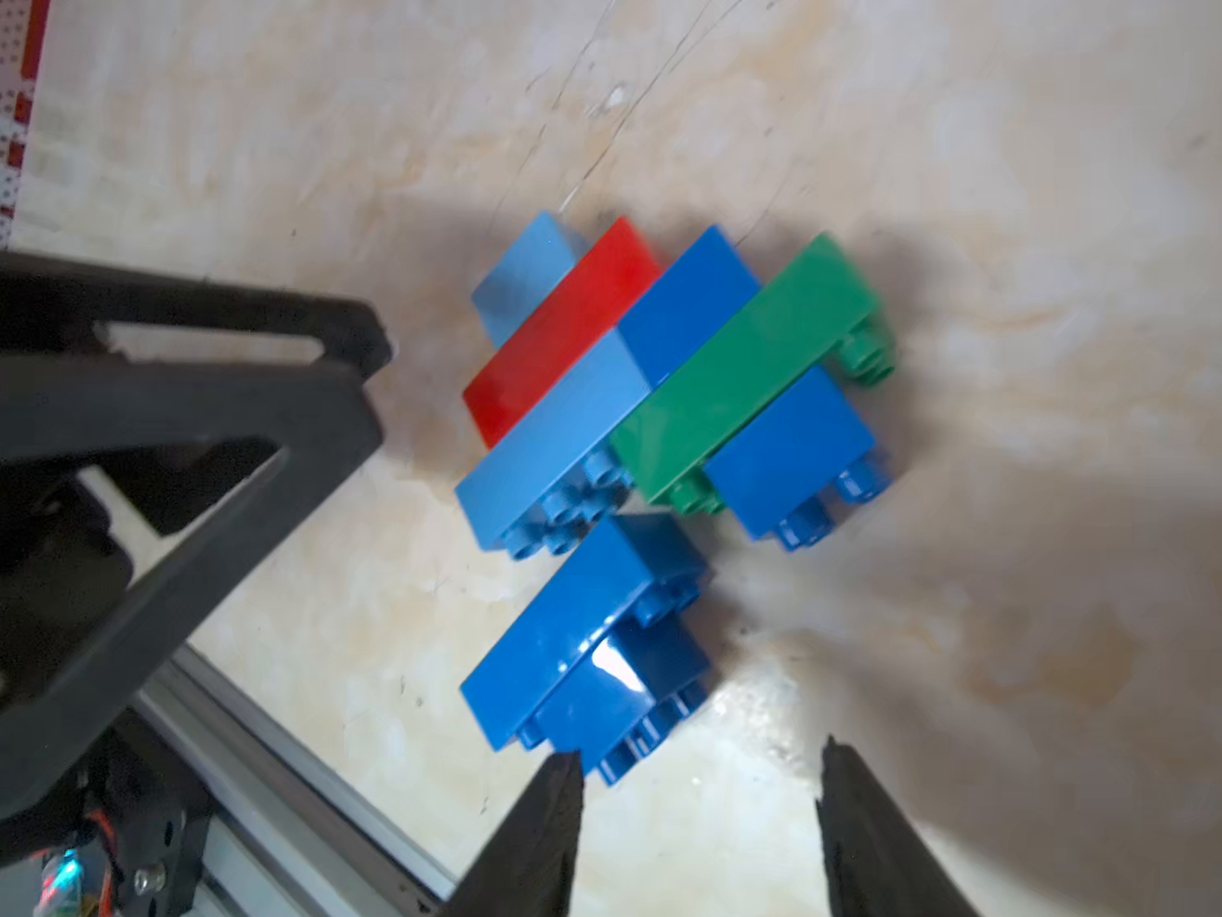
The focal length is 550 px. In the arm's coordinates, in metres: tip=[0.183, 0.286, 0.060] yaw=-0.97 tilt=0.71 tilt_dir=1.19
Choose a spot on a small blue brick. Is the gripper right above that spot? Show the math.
Small blue brick: at (549, 250)
Spot straight below the gripper: (783, 713)
Offset right in the picture: about -0.053 m
Offset up in the picture: about 0.112 m
Picture right, in the arm's axes = (cos(yaw), sin(yaw)) = (cos(-0.97), sin(-0.97)) = (0.565, -0.825)
Picture up, in the arm's axes = (-sin(yaw), cos(yaw)) = (0.825, 0.565)
Move = offset right * picture right + offset up * picture up = -0.053 * (0.565, -0.825) + 0.112 * (0.825, 0.565) = (0.062, 0.107) m
Goal = tip + move = (0.183, 0.286) + (0.062, 0.107) = (0.245, 0.393) m
Distance to move = sqrt(0.062^2 + 0.107^2) = 0.124 m
Lined up (within 0.02 m)? 0.124 >= 0.02, so no
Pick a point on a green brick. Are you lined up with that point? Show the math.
Green brick: at (810, 318)
Spot straight below the gripper: (783, 713)
Offset right in the picture: about 0.016 m
Offset up in the picture: about 0.085 m
Picture right, in the arm's axes = (cos(yaw), sin(yaw)) = (cos(-0.97), sin(-0.97)) = (0.565, -0.825)
Picture up, in the arm's axes = (-sin(yaw), cos(yaw)) = (0.825, 0.565)
Move = offset right * picture right + offset up * picture up = 0.016 * (0.565, -0.825) + 0.085 * (0.825, 0.565) = (0.079, 0.035) m
Goal = tip + move = (0.183, 0.286) + (0.079, 0.035) = (0.262, 0.321) m
Distance to move = sqrt(0.079^2 + 0.035^2) = 0.086 m
Lined up (within 0.02 m)? 0.086 >= 0.02, so no
